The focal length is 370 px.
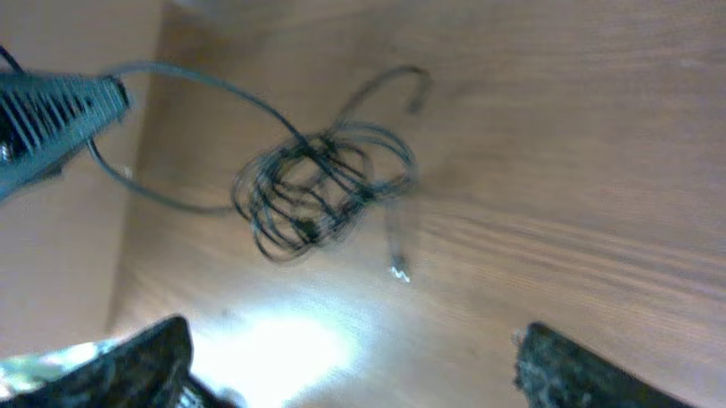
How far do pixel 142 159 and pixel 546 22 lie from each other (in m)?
0.837

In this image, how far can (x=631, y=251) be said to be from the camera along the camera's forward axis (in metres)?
0.279

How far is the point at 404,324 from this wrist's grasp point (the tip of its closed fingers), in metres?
0.313

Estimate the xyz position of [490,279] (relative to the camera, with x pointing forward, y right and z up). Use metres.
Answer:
(0.340, 0.121, -0.071)

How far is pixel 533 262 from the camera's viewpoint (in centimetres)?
32.0

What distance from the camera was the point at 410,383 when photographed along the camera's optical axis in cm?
37.8

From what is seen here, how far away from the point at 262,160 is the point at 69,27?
53.7 centimetres

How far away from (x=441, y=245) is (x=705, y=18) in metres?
0.267

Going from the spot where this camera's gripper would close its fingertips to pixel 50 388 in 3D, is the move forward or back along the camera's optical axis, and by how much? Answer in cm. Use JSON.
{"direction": "back", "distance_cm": 3.6}

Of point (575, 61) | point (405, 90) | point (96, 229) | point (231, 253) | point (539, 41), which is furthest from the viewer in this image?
point (96, 229)

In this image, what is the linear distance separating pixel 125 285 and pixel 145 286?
0.341 ft

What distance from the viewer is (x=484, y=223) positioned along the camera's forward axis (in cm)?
34.9

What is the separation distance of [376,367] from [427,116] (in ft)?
0.923

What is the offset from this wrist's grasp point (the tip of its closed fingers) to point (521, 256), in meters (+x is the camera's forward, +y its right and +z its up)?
(0.232, 0.144, -0.013)

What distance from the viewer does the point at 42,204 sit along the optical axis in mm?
727

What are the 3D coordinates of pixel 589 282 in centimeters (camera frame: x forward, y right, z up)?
(29.3, 18.4, -6.4)

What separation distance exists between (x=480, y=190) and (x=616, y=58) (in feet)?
0.503

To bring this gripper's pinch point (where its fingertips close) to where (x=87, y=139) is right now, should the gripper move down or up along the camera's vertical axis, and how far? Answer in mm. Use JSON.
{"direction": "up", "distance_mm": 70}

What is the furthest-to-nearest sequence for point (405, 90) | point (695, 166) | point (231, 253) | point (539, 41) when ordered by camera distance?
point (231, 253) → point (405, 90) → point (539, 41) → point (695, 166)

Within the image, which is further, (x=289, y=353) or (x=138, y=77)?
(x=138, y=77)

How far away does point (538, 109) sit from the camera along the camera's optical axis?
33.1 cm

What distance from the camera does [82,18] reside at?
2.421 feet

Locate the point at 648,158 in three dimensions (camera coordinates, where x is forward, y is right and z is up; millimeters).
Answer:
(279, 220, 34)

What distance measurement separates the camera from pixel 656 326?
0.870ft

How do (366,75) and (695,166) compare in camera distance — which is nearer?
(695,166)

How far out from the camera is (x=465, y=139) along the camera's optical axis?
1.214 feet

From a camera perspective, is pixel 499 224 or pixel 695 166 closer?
pixel 695 166
